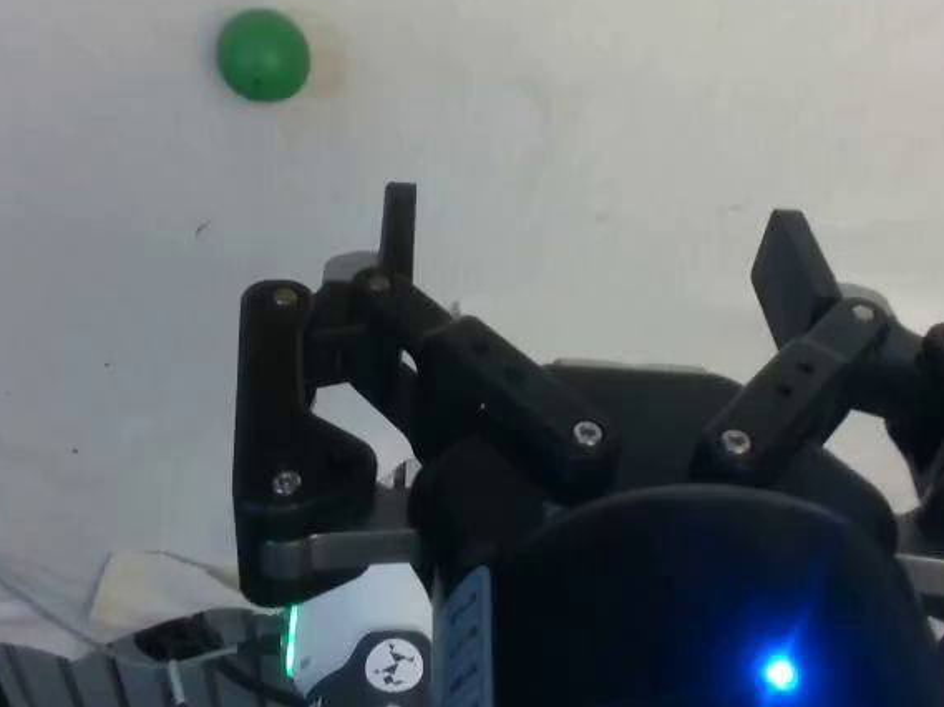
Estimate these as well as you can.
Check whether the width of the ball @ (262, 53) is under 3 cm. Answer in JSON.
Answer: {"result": false}
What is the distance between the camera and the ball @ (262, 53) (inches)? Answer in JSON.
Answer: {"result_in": 18.5}
